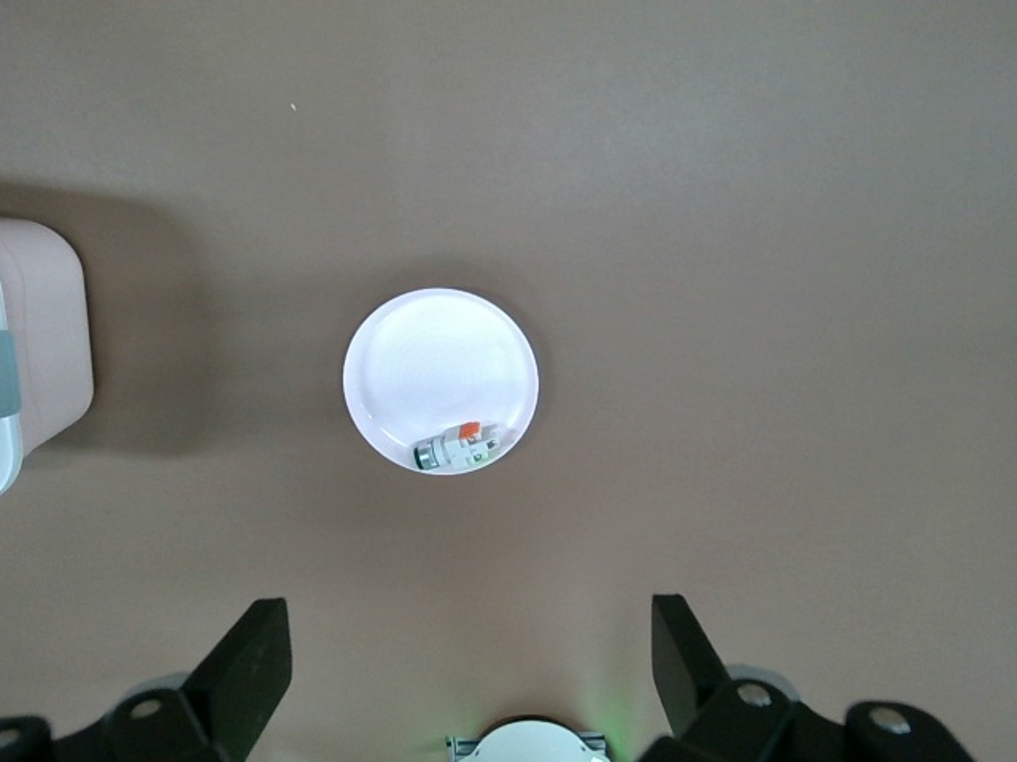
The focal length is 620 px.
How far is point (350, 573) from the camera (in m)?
0.660
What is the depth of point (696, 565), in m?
0.654
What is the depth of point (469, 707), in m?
0.711
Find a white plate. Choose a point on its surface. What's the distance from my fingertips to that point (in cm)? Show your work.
Where the fingertips would meet: at (471, 607), depth: about 16.4 cm
White plate: at (439, 361), depth: about 58.8 cm
Forward = object depth - fingertip depth = 58.8 - 16.4 = 42.4 cm
Right of the fingertips: about -5.8 cm
Down from the fingertips: about -8.1 cm
Distance = sqrt(forward^2 + right^2 + down^2) = sqrt(42.4^2 + (-5.8)^2 + (-8.1)^2) = 43.6 cm
